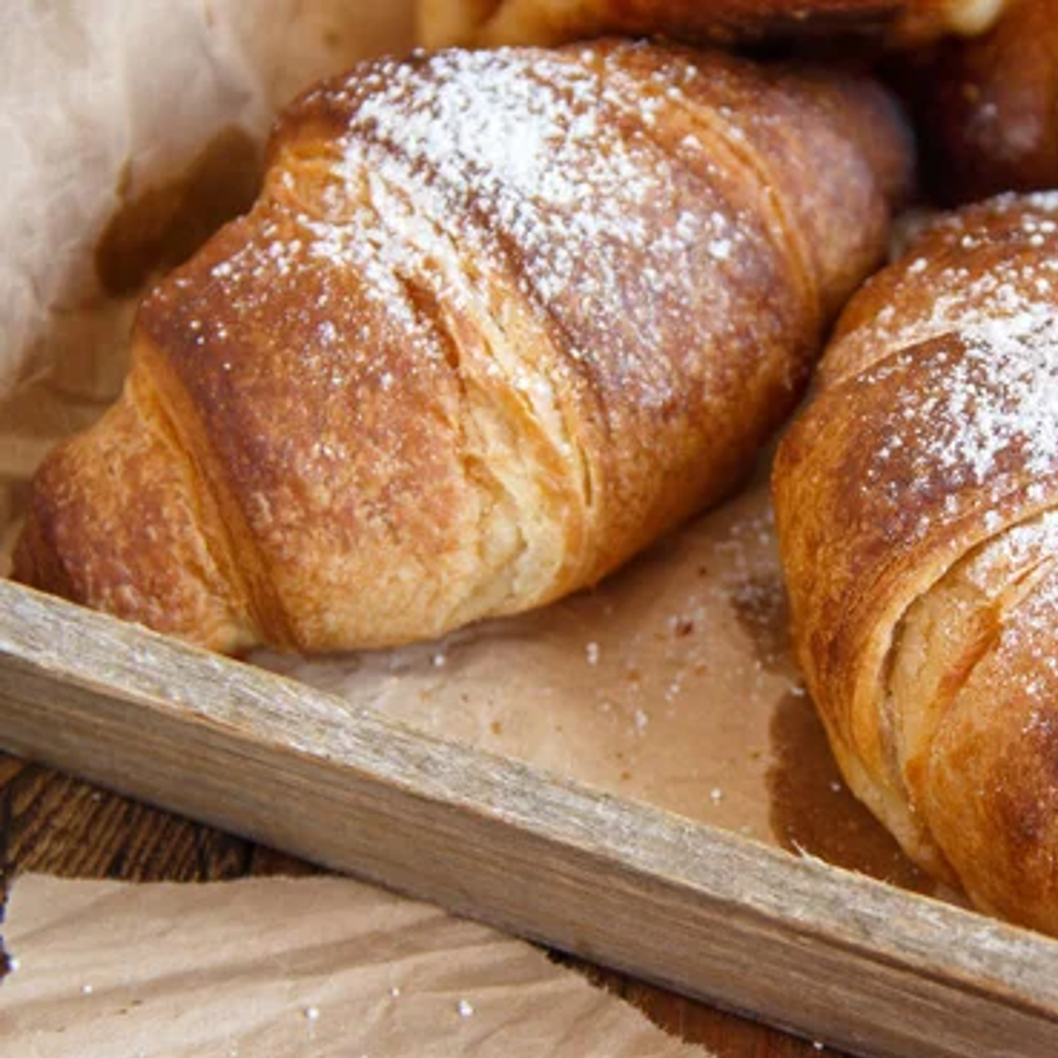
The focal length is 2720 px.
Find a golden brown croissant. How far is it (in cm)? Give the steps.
Position in the image: (474, 345)
Opposite edges: (44, 586), (887, 104)
Span in pixels = √((887 - 44)² + (586 - 104)²) = 971 px
Physical span ≈ 13.5 cm
Depth = focal length · physical span / span in pixels = 2720 · 13.5 / 971 = 37.8 cm
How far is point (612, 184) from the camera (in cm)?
38.2
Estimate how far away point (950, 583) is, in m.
0.36
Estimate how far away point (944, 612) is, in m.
0.35
